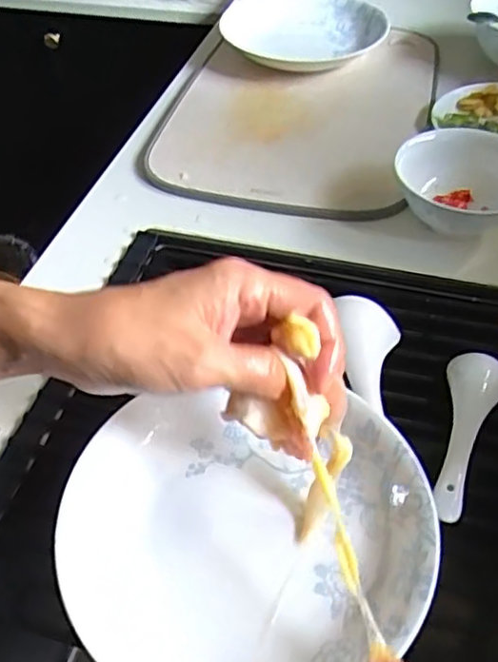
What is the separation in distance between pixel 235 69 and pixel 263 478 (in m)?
0.540

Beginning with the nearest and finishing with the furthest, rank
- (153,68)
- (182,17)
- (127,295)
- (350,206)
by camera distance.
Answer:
(127,295)
(350,206)
(182,17)
(153,68)

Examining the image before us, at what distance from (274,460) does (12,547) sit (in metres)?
0.164

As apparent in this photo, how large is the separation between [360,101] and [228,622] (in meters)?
0.597

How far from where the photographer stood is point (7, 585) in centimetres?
35.9

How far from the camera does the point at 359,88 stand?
2.442ft

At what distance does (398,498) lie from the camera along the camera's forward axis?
14.22 inches

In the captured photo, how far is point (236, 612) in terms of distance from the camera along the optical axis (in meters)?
0.335

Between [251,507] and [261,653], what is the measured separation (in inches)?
3.25

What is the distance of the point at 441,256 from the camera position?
552 mm

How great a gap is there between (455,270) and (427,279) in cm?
2.6

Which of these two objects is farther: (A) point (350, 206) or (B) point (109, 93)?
(B) point (109, 93)

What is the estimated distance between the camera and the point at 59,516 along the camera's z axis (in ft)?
1.134

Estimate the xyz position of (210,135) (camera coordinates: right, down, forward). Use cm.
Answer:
(-4.0, -20.6, 66.2)

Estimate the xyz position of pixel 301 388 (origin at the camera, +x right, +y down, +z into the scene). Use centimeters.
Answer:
(2.4, 2.7, 29.9)

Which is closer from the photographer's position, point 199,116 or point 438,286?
point 438,286

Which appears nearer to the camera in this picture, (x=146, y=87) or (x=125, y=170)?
(x=125, y=170)

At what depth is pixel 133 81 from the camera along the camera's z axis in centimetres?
123.1

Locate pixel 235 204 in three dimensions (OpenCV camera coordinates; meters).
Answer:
(-0.013, -0.120, 0.594)

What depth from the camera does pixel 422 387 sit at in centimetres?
44.5

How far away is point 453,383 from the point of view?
1.441 ft

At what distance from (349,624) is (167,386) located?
0.537 ft

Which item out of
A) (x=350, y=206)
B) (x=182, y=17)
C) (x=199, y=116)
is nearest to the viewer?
(x=350, y=206)
